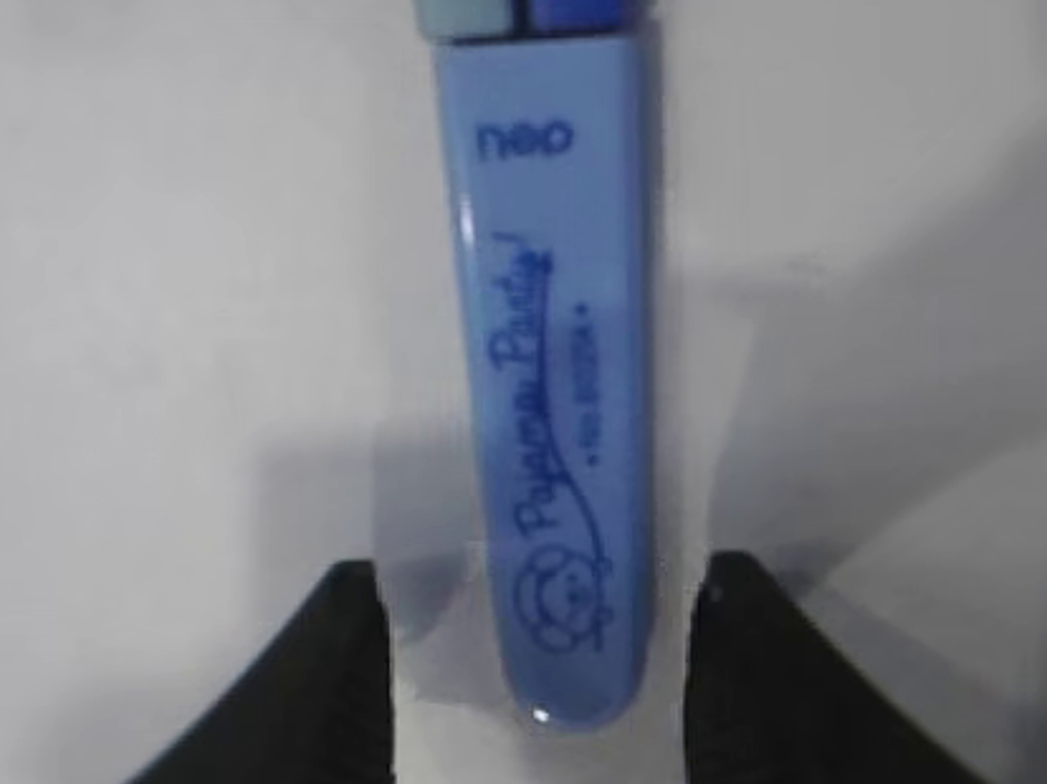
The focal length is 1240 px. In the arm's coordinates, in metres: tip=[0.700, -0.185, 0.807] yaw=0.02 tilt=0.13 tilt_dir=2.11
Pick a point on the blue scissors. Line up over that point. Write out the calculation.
Blue scissors: pixel (547, 405)
Going straight down, the gripper lands at: (535, 587)
Offset right in the image ≈ 0.001 m
Offset up in the image ≈ 0.019 m
Image right, in the arm's axes = (cos(yaw), sin(yaw)) = (cos(0.02), sin(0.02)) = (1.000, 0.020)
Image up, in the arm's axes = (-sin(yaw), cos(yaw)) = (-0.020, 1.000)
Move = offset right · image right + offset up · image up = 0.001 · (1.000, 0.020) + 0.019 · (-0.020, 1.000) = (0.001, 0.019) m
Target = tip + move = (0.700, -0.185) + (0.001, 0.019) = (0.701, -0.166) m
Distance to move = √(0.001² + 0.019²) = 0.019 m
Lined up already (within 0.02 m)? 0.019 < 0.02, so yes
